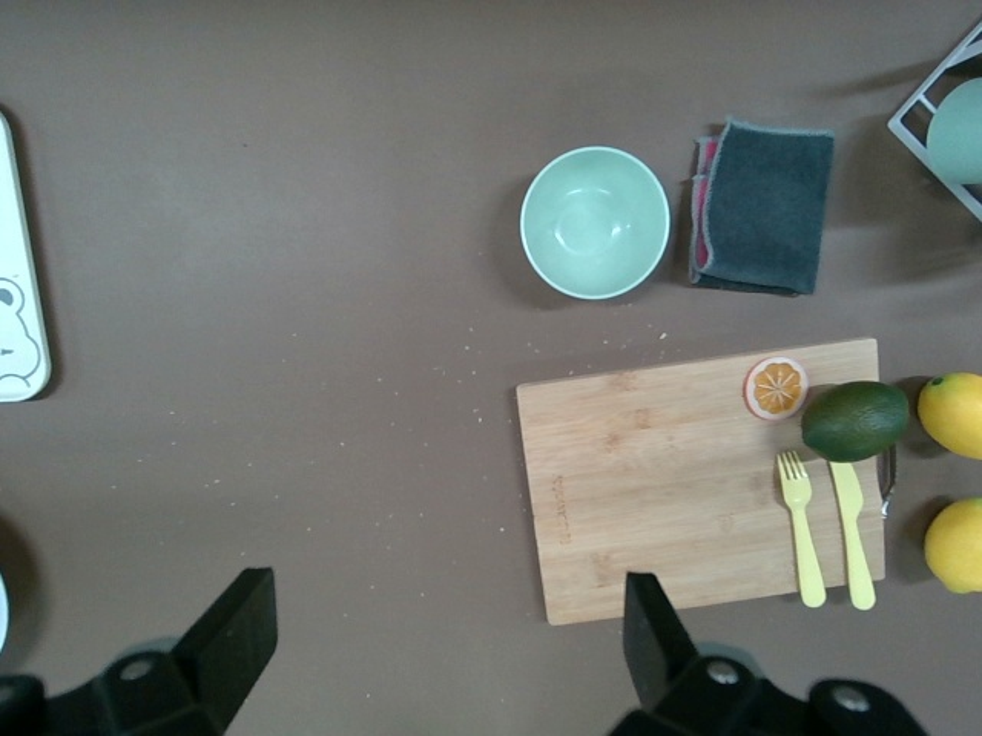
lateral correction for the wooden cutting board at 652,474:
right 16 centimeters
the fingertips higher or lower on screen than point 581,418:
lower
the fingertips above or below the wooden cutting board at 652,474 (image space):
below
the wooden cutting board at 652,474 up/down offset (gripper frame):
down 8 centimeters
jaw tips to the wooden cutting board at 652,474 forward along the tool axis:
38 centimeters
